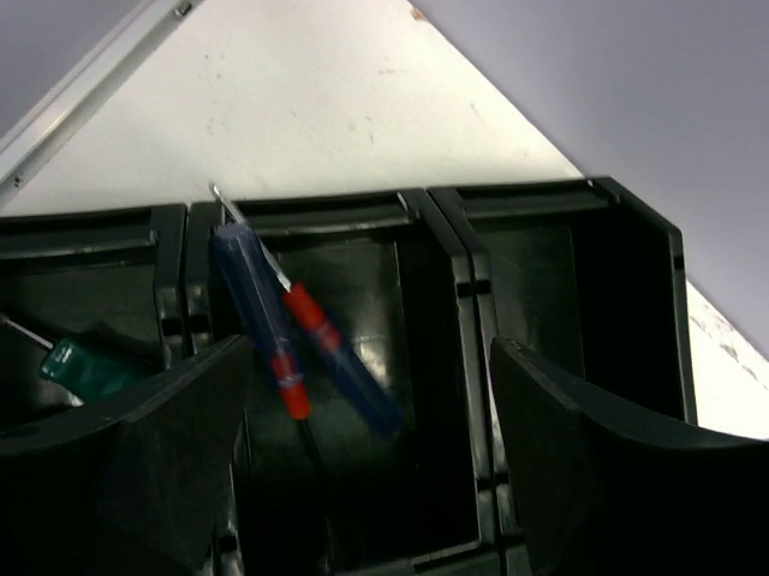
Prompt: What's the sideways correction so the jaws line up with the screwdriver at [91, 371]? (Unit: m) Answer in a sentence.
Response: The side offset from the fingertips to the screwdriver at [91, 371] works out to 0.132 meters left.

Prompt: How far back from the lens is the screwdriver at [91, 371]? (Unit: m) Answer in a sentence.
Response: Measured from the camera, the screwdriver at [91, 371] is 0.216 meters away.

